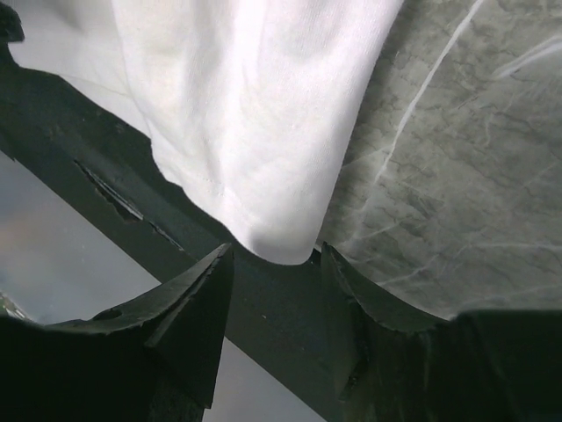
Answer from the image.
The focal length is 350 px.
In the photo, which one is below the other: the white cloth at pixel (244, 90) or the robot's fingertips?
The robot's fingertips.

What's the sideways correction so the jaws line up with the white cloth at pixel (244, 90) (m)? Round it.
Left 0.01m.

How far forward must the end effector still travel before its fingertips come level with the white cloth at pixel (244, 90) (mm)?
33mm.

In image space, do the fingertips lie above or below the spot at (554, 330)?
Above.

